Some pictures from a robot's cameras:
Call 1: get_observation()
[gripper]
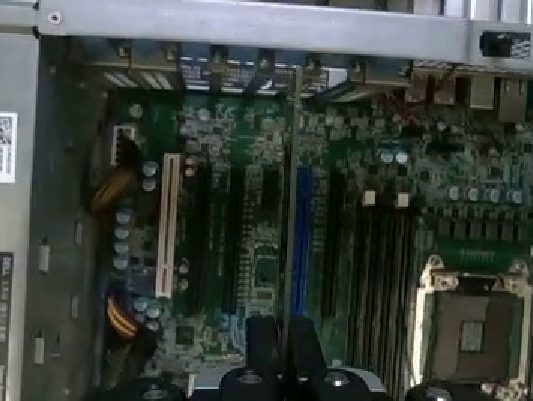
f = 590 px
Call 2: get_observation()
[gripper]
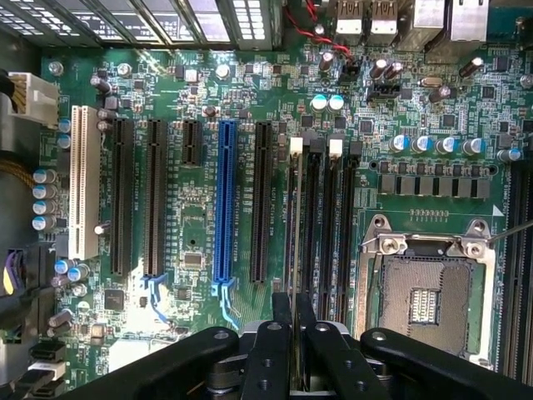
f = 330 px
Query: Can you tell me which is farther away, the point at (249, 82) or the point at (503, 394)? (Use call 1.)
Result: the point at (503, 394)
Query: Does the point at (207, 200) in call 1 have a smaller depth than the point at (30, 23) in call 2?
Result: nope
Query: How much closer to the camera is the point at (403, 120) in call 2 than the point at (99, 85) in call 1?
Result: 14.1 centimeters
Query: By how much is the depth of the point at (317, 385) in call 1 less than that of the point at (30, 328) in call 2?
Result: 6.7 centimeters
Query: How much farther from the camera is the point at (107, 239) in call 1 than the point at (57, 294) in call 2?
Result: 15.8 centimeters
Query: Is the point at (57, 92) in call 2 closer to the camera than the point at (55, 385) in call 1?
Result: yep
